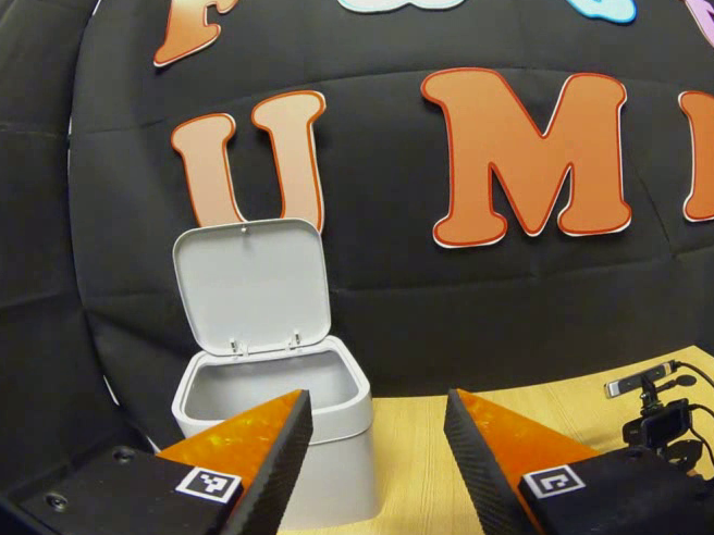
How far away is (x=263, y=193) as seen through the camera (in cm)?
63.3

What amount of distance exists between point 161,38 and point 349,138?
620mm

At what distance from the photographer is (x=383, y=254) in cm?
60.5

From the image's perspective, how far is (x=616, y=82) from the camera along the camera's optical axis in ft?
1.36

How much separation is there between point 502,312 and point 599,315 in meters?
0.24

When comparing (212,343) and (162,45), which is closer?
(212,343)

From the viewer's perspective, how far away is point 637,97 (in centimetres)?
42.5

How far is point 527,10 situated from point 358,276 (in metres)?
0.66

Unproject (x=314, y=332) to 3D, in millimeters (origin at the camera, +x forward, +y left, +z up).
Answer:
(536, 68, -116)

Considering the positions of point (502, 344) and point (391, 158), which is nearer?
point (391, 158)

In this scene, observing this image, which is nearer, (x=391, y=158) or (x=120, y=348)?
(x=391, y=158)

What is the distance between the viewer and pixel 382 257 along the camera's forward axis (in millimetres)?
607

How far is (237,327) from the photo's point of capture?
1.655 ft

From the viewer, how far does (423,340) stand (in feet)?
2.17

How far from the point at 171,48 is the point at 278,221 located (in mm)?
625

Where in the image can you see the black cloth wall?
(3, 195)

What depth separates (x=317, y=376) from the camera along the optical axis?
0.55m

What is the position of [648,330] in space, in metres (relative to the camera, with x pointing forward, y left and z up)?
(0.584, -0.663, -0.189)

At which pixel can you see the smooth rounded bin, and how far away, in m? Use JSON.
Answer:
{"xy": [337, 467], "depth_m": 0.365}
